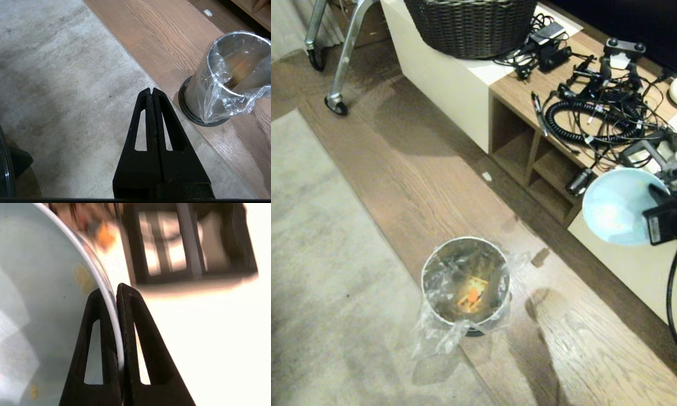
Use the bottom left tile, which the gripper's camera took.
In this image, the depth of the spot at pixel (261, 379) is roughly 32.7 centimetres.
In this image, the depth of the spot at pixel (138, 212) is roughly 28.9 centimetres.
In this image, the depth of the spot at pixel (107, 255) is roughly 28.3 centimetres.
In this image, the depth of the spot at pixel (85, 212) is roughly 28.1 centimetres.
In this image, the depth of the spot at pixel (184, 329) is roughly 30.0 centimetres.
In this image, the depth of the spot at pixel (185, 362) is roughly 29.0 centimetres.
